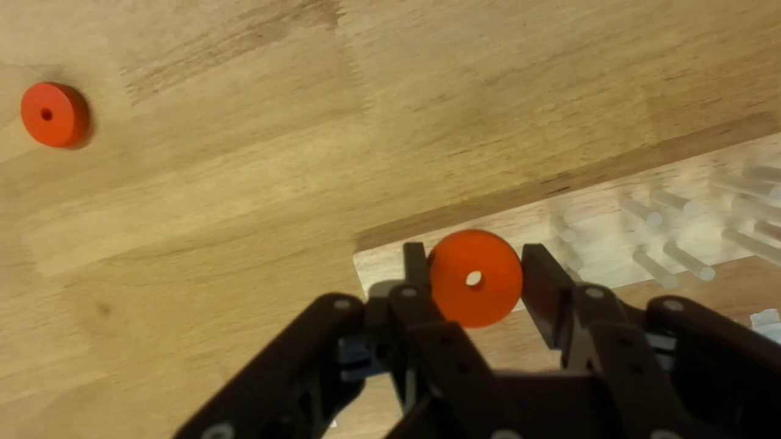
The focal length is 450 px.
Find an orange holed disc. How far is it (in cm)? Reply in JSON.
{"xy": [497, 275], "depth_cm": 16.6}
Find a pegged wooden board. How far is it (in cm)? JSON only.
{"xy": [384, 262], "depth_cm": 24.3}
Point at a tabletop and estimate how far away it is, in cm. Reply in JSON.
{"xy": [201, 244], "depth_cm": 27.1}
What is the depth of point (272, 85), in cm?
24.4
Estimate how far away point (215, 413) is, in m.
0.082
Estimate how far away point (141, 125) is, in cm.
26.1
